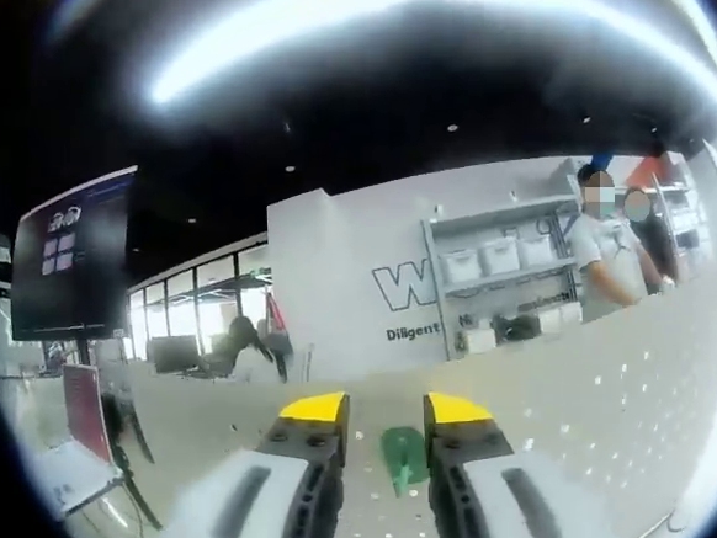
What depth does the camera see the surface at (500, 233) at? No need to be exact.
It's roughly 93 in from the lens.

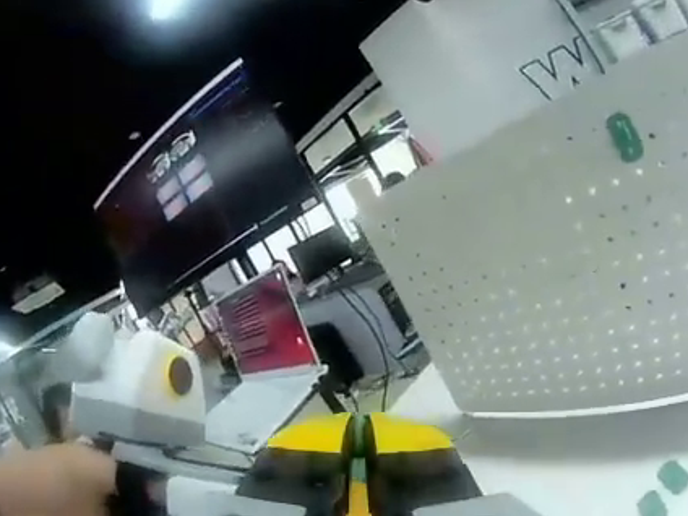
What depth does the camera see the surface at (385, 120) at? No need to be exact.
It's roughly 149 in from the lens.

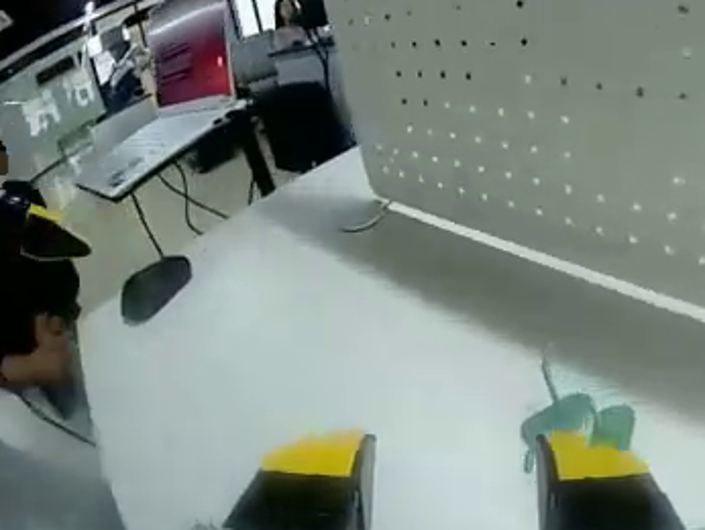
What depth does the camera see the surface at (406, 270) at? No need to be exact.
It's roughly 15 in from the lens.

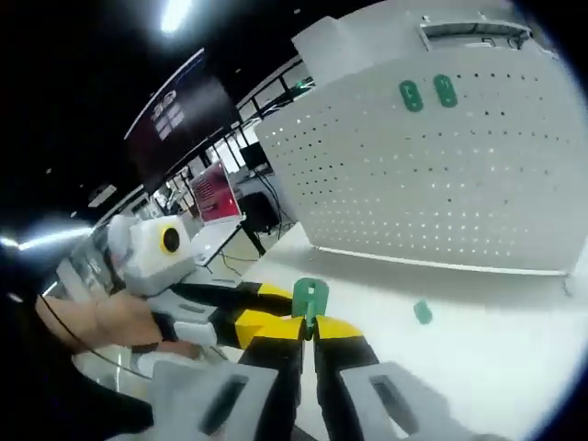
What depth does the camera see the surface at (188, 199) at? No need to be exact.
It's roughly 165 in from the lens.

